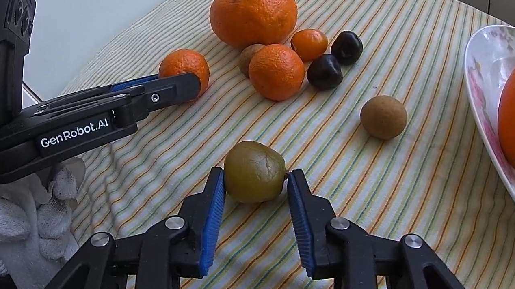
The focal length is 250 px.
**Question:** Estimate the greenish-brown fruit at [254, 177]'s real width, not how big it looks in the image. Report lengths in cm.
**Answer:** 3.0 cm

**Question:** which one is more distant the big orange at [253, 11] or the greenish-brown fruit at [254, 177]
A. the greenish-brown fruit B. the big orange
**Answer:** B.

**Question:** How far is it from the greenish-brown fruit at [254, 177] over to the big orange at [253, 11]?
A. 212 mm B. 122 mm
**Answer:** B.

